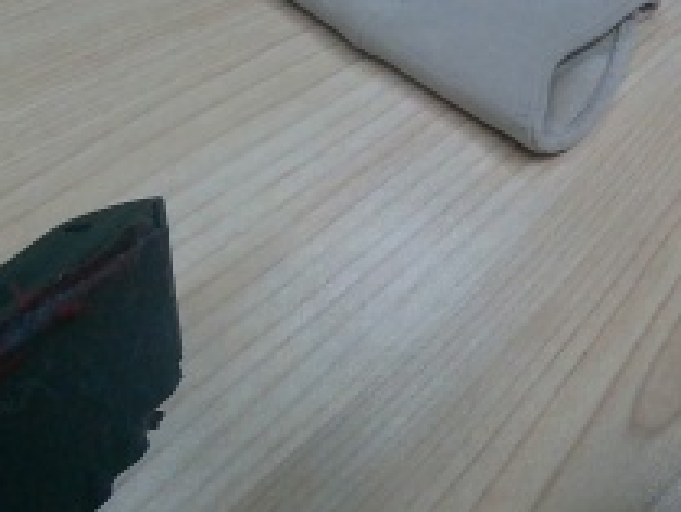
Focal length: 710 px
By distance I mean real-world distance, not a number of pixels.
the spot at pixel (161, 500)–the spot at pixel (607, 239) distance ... 9.9 cm.
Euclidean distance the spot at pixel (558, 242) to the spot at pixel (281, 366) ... 6.3 cm.
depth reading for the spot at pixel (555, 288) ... 14.0 cm.
